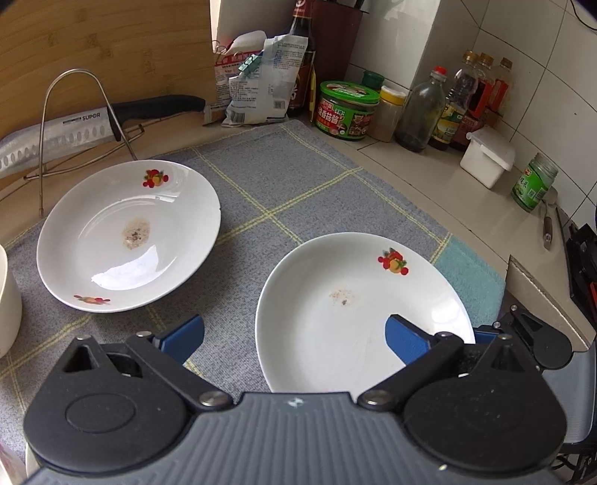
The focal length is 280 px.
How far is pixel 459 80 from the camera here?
40.6 centimetres

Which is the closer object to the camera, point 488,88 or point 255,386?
point 255,386

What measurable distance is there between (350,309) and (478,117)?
1.866 feet

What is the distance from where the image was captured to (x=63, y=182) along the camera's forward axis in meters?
0.260

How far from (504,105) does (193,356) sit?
35.19 inches

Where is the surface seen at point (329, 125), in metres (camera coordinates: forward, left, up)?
(0.426, -0.055, 0.206)

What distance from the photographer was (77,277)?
18.6cm

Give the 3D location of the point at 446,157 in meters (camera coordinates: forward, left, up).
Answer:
(0.506, -0.321, 0.196)

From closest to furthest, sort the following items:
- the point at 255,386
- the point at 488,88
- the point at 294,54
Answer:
the point at 255,386
the point at 294,54
the point at 488,88

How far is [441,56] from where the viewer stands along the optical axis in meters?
0.396

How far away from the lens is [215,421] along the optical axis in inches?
2.00

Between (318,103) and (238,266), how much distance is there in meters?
0.334

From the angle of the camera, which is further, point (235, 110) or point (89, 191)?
point (235, 110)

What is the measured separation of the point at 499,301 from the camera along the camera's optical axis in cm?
27.2

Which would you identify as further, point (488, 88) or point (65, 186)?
point (488, 88)

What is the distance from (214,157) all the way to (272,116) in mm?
136

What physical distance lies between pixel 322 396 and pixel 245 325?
15.3 cm

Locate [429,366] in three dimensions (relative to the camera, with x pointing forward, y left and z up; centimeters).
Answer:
(7.2, -4.1, -3.5)

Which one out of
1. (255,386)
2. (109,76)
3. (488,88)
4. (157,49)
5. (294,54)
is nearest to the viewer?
(255,386)

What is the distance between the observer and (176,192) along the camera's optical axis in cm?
26.4

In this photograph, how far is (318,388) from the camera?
179 millimetres

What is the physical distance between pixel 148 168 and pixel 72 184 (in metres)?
0.124

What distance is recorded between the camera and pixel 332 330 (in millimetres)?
211
